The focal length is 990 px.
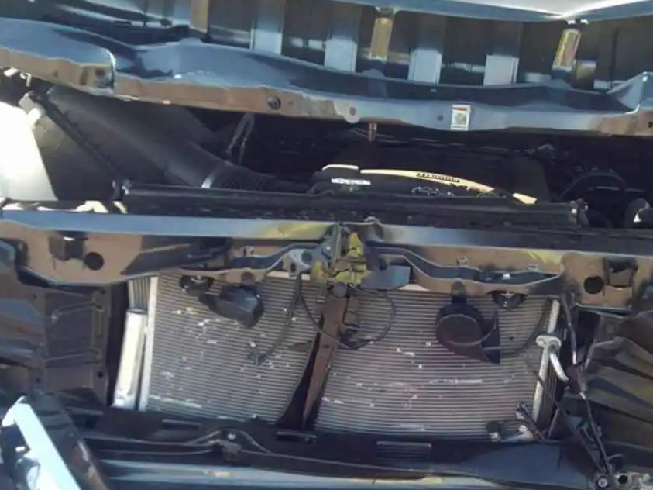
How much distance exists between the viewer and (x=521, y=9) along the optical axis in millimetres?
1840

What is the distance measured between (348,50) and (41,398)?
2.91 ft

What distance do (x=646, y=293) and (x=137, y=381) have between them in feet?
3.36

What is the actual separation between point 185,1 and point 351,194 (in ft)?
1.61

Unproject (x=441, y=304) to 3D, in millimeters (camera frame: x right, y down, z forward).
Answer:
(229, 118, 1946)

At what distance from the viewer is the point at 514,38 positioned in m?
1.92

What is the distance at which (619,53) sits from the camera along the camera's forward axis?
6.39 feet

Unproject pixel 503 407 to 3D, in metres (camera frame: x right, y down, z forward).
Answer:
(0.37, 0.34, 2.01)

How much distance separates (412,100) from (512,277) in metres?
0.38

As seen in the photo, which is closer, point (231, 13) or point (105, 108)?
point (231, 13)

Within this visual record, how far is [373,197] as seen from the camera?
77.1 inches

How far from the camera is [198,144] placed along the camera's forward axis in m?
2.46

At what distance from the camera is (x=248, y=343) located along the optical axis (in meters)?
2.00

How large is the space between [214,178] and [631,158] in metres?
1.09

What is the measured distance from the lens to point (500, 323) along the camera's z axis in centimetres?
195

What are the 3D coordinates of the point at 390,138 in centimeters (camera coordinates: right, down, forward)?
(16, -26, 247)

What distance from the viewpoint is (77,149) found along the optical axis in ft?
7.84

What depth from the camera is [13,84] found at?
8.71 feet

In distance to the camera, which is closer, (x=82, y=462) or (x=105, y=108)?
(x=82, y=462)

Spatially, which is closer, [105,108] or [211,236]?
[211,236]

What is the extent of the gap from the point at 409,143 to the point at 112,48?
819mm
